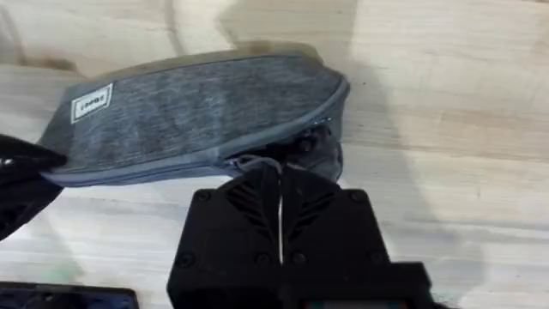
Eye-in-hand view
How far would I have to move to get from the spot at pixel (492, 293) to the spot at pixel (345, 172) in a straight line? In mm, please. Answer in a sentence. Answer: The actual distance between the spot at pixel (492, 293) and the spot at pixel (345, 172) is close to 296 millimetres.
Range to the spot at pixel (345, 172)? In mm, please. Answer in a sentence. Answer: The spot at pixel (345, 172) appears at a camera distance of 315 millimetres.
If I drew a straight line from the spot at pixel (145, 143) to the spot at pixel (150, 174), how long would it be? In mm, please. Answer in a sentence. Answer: As the crow flies, the spot at pixel (145, 143) to the spot at pixel (150, 174) is 20 millimetres.
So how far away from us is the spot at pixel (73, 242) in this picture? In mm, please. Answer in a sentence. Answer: The distance from the camera to the spot at pixel (73, 242) is 366 millimetres.
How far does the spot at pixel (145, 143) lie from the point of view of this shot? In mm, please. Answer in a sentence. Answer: Along the camera's viewing axis, the spot at pixel (145, 143) is 205 millimetres out.
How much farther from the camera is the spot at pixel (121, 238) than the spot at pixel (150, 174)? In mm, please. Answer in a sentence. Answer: Depth-wise, the spot at pixel (121, 238) exceeds the spot at pixel (150, 174) by 157 millimetres.
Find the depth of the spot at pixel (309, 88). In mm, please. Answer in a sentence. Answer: Along the camera's viewing axis, the spot at pixel (309, 88) is 225 millimetres out.
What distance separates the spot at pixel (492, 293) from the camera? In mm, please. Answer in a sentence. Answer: The distance from the camera to the spot at pixel (492, 293) is 419 millimetres.
